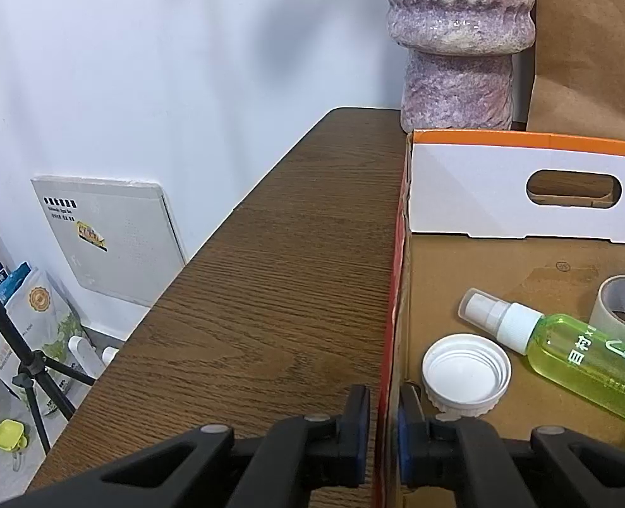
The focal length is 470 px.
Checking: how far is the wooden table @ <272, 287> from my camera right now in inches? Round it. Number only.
12

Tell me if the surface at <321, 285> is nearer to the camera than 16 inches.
yes

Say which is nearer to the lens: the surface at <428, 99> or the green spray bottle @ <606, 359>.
green spray bottle @ <606, 359>

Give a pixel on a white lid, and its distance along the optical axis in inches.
<466, 372>, 8 inches

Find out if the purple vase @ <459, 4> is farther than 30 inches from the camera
no

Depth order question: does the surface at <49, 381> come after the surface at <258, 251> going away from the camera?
yes

